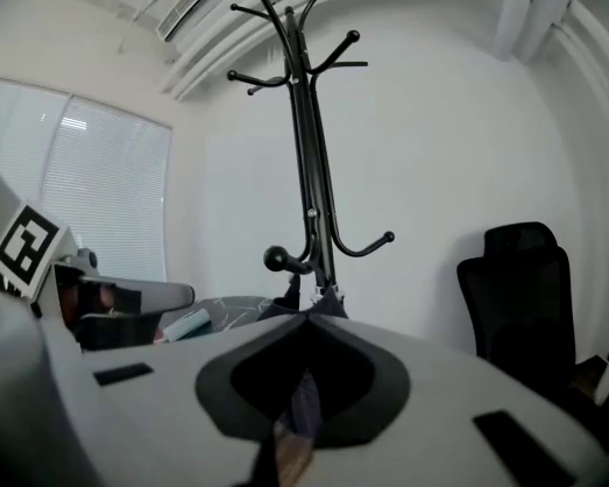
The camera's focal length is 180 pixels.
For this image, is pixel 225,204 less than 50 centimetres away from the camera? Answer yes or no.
No.
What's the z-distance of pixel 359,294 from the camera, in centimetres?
I'd estimate 86.5 centimetres.
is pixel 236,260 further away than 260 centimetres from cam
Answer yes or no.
No.
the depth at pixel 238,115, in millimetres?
1256 millimetres, roughly.
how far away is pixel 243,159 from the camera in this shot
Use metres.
1.213 metres from the camera.
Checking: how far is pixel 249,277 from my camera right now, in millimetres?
1209 millimetres.
